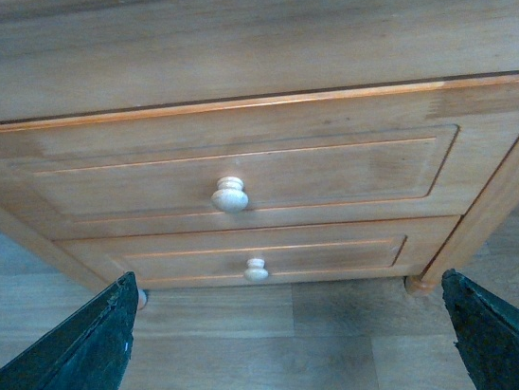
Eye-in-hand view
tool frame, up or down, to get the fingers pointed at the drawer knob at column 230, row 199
down

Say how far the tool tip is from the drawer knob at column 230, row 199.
approximately 157 mm

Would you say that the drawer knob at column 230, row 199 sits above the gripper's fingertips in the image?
yes

